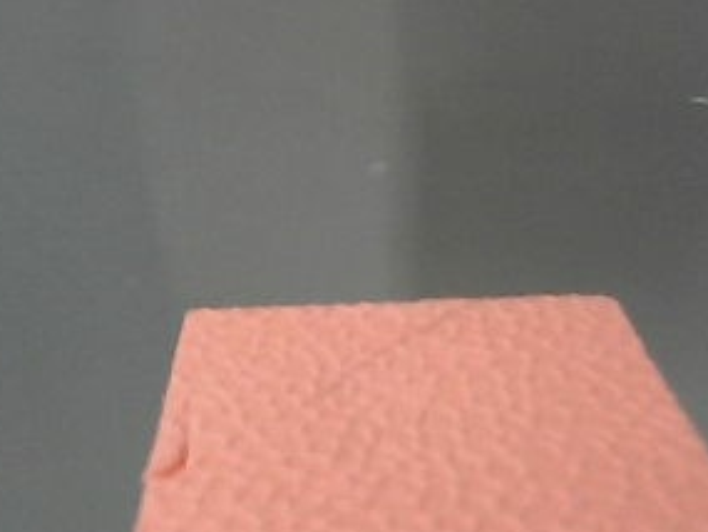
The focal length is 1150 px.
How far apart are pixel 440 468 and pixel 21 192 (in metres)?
0.145

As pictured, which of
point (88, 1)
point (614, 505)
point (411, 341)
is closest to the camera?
point (614, 505)

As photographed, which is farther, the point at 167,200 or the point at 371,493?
the point at 167,200

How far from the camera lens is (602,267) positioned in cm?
23.5

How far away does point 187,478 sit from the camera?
0.378 ft

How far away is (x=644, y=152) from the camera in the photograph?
0.230 meters

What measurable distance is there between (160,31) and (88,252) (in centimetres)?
4.8

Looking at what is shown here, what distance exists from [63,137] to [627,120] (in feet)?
0.370

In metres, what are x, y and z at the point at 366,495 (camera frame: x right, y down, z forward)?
(0.001, 0.022, 0.111)

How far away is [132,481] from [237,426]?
0.131m

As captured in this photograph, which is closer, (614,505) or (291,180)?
(614,505)

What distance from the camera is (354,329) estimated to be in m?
0.141

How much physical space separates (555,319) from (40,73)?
0.130m

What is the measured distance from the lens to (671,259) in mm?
234

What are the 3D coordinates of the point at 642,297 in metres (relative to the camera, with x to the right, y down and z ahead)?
(0.058, 0.006, 0.236)

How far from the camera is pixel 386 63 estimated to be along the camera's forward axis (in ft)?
0.743

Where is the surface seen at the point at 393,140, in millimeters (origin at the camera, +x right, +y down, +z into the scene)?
(8, -25, 230)

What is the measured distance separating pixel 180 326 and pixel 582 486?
0.454ft

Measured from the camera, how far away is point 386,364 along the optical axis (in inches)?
5.26

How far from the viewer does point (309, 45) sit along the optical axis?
0.226 meters

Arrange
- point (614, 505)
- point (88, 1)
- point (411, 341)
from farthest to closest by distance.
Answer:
point (88, 1), point (411, 341), point (614, 505)

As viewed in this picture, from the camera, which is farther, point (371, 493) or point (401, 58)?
point (401, 58)

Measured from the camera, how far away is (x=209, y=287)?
23.7 centimetres
